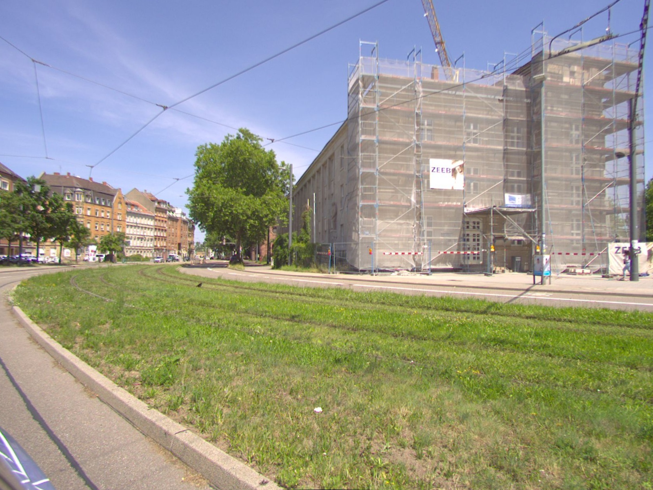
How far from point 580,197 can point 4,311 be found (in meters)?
32.9

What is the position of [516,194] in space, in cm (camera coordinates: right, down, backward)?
(1290, -330, -2747)

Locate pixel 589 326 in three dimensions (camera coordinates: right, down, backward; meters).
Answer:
(5.05, 1.52, -7.78)

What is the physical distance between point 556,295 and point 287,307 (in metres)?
9.74

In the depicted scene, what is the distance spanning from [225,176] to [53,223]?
24.8 meters

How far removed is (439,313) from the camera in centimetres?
966

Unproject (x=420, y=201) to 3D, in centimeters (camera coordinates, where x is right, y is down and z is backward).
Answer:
(648, -293, -2791)

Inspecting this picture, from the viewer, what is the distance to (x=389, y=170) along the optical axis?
27529mm

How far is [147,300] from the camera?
12853 mm

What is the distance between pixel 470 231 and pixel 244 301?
842 inches

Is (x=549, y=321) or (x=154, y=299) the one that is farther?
(x=154, y=299)

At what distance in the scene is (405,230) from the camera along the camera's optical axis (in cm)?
2760

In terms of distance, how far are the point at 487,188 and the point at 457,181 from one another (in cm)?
355

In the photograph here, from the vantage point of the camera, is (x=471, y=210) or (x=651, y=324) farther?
(x=471, y=210)

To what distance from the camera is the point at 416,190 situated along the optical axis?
2618cm

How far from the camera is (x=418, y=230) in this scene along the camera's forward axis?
27.8 meters

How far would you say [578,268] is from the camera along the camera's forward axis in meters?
26.9

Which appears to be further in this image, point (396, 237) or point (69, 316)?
point (396, 237)

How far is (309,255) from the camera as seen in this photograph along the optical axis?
33.5 m

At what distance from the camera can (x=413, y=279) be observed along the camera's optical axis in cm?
2198

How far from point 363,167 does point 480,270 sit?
418 inches

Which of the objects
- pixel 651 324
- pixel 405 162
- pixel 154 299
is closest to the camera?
pixel 651 324

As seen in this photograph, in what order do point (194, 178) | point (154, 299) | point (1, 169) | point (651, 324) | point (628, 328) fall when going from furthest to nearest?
point (1, 169), point (194, 178), point (154, 299), point (651, 324), point (628, 328)
